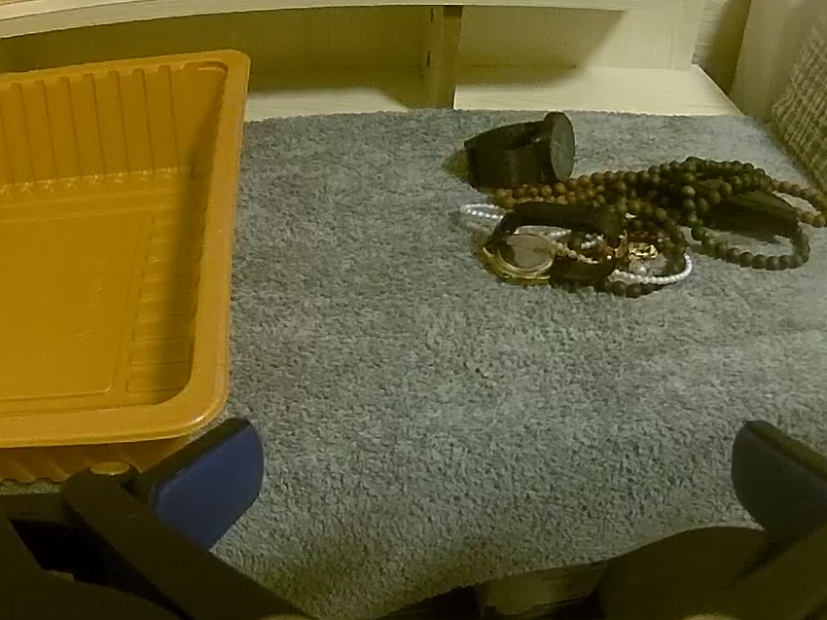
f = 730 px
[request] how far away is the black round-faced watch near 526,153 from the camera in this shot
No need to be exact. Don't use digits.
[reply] Four hundred seven millimetres
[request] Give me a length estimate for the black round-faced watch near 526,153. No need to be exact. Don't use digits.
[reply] Sixty-four millimetres
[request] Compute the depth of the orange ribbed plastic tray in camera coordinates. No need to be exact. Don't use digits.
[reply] Three hundred seven millimetres
